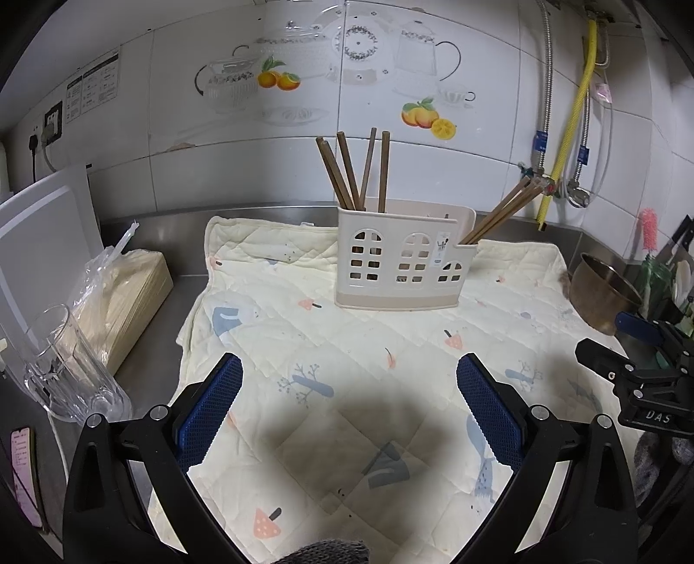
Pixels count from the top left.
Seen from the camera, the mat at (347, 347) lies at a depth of 31.4 cm.
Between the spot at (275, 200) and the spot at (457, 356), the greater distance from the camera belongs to the spot at (275, 200).
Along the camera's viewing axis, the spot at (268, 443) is 20.2 cm out.
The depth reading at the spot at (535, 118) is 36.2 cm.
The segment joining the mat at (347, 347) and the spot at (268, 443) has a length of 14.9 cm.
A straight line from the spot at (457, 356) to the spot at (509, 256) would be 29.7 cm long.
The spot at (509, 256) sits 48.0 cm from the camera.
